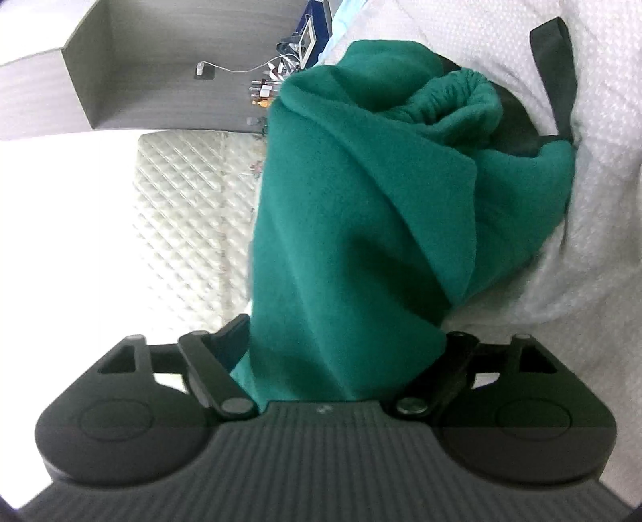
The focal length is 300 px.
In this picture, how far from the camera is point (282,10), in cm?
84.2 cm
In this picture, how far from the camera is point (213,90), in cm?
101.5 cm
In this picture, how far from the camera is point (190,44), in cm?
88.0 cm
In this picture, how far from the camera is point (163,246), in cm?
84.3 cm
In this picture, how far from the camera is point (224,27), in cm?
85.4 cm
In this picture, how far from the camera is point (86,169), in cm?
79.4 cm
